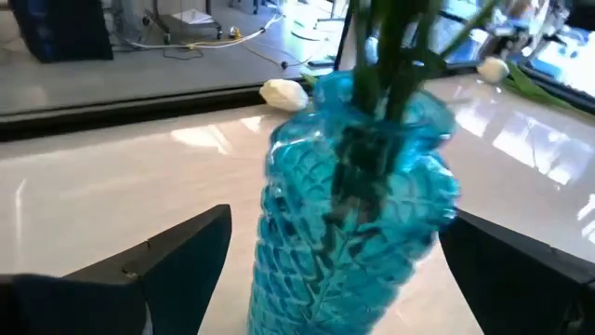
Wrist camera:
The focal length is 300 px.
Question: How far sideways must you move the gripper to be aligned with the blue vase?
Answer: right: 0.5 centimeters

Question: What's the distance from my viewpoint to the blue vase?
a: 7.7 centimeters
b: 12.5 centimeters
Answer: a: 7.7 centimeters

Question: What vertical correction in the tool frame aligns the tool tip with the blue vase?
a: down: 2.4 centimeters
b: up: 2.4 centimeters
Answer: b: up: 2.4 centimeters

